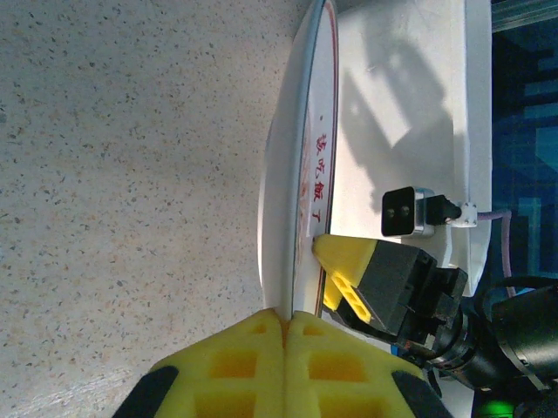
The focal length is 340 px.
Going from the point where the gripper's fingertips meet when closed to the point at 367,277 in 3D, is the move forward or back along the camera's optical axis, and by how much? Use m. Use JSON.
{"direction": "forward", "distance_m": 0.121}

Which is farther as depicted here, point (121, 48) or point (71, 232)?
point (121, 48)

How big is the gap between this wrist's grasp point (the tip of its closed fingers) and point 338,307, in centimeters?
18.5

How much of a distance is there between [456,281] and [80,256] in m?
0.243

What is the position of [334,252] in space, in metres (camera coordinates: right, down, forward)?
(0.036, 0.029, 0.222)

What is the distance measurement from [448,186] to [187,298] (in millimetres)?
246

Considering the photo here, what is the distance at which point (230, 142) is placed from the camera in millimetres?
311

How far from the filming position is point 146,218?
0.244m

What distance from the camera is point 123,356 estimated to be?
231 mm

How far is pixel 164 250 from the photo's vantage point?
0.256 meters

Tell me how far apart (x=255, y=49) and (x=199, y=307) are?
0.824 feet

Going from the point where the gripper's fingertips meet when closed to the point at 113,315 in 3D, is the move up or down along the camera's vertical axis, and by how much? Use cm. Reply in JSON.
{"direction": "down", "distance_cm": 3.8}

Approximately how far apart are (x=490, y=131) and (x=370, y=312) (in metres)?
0.373

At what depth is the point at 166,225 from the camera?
257mm

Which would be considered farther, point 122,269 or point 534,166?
point 534,166

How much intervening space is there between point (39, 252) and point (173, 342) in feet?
0.401

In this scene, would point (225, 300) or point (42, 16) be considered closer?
point (42, 16)

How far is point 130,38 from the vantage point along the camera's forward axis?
230 millimetres

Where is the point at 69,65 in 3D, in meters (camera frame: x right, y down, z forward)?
(-0.125, -0.085, 0.200)

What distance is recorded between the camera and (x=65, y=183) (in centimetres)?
20.1

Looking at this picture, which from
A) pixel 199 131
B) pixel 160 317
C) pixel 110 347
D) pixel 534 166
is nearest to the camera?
pixel 110 347

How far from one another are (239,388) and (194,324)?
0.243 m

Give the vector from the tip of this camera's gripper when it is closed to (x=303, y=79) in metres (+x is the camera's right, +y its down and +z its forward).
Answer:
(0.006, -0.070, 0.001)

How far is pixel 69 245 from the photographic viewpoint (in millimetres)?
203

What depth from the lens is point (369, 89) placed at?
333 mm

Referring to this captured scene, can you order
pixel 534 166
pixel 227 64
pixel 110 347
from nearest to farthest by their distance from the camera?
pixel 110 347 < pixel 227 64 < pixel 534 166

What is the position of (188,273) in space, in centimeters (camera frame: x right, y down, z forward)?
(-7.3, 5.2, 27.6)
